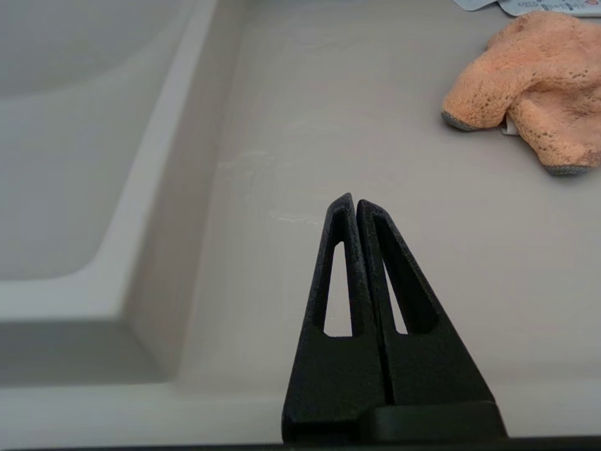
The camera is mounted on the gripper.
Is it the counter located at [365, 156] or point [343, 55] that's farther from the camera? point [343, 55]
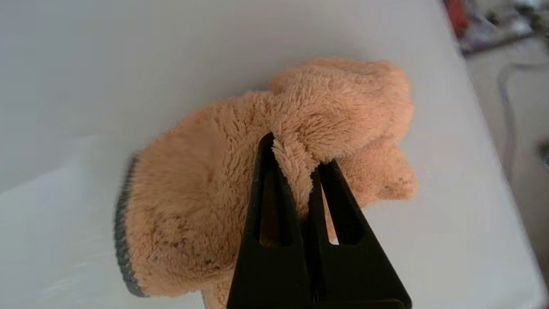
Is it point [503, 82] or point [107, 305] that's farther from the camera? point [503, 82]
